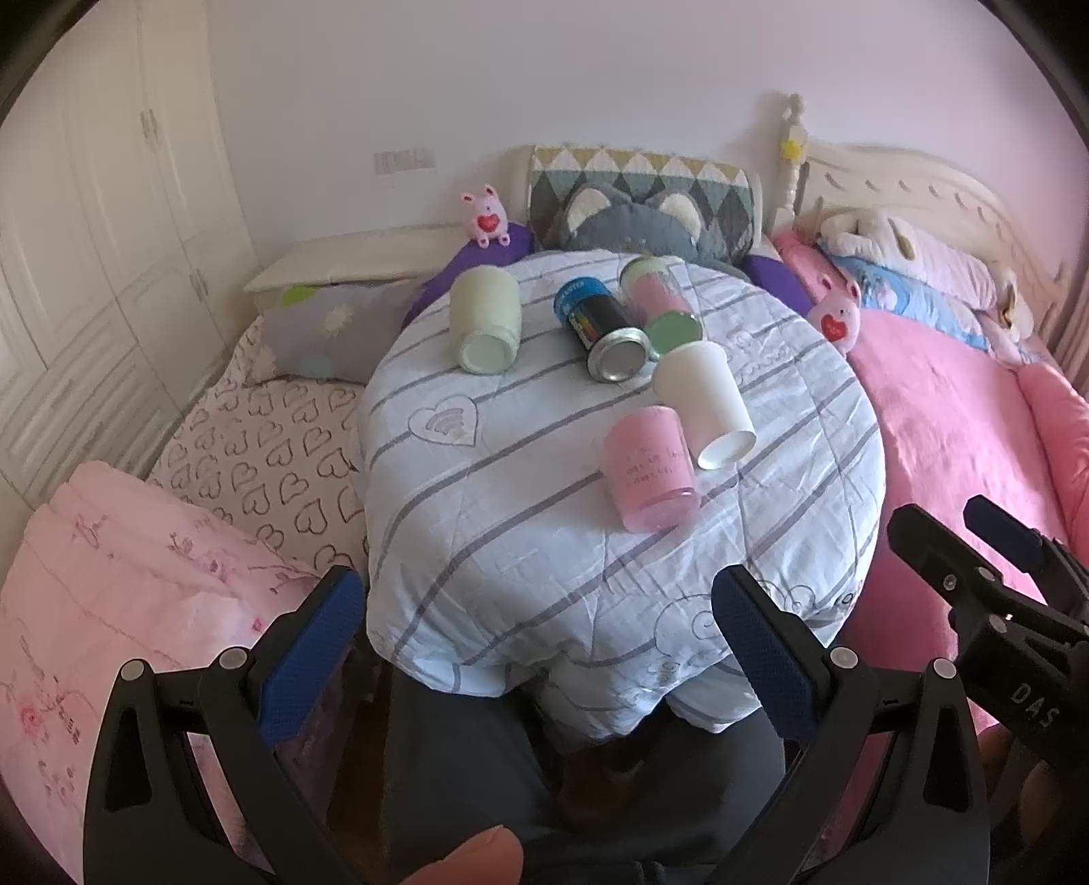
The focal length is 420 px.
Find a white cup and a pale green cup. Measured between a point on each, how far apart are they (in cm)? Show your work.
White cup: at (705, 404), depth ≈ 30.0 cm
Pale green cup: at (485, 318), depth ≈ 37.5 cm
Gap across the image ≈ 19.5 cm
Depth gap = 37.5 - 30.0 = 7.5 cm
Distance = √(gap across the image² + depth gap²) = √(19.5² + 7.5²) = 20.9 cm
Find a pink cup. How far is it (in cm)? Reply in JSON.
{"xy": [651, 470], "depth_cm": 25.8}
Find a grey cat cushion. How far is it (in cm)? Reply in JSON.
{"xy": [634, 218], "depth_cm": 93.6}
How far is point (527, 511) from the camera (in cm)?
30.1
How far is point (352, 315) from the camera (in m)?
1.059
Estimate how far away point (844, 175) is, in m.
0.841
